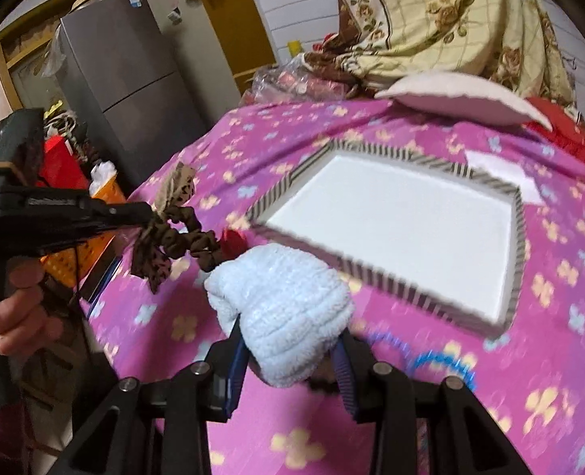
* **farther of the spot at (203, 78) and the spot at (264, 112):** the spot at (203, 78)
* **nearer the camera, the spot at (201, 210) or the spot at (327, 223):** the spot at (327, 223)
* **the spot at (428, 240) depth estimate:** 0.26 m
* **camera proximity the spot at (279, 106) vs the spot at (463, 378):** the spot at (463, 378)
